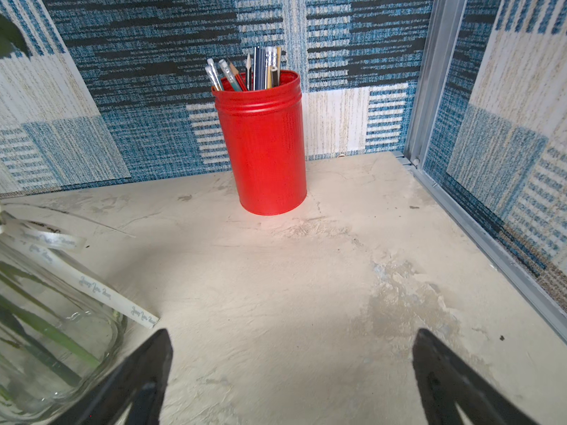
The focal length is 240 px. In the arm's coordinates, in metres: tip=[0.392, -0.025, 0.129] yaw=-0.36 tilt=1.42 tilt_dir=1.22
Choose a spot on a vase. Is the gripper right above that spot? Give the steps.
Vase: pixel (43, 338)
Where the gripper would land: below the picture
Error right in the picture ≈ -0.178 m
Error up in the picture ≈ 0.036 m
Picture right, in the arm's axes = (cos(yaw), sin(yaw)) = (cos(-0.36), sin(-0.36)) = (0.936, -0.352)
Picture up, in the arm's axes = (-sin(yaw), cos(yaw)) = (0.352, 0.936)
Move = error right × picture right + error up × picture up = -0.178 × (0.936, -0.352) + 0.036 × (0.352, 0.936) = (-0.154, 0.096) m
Target = tip + move = (0.392, -0.025) + (-0.154, 0.096) = (0.238, 0.071) m
Length of the move = √((-0.154)² + 0.096²) = 0.181 m
Lined up (within 0.02 m)? 0.181 ≥ 0.02, so no
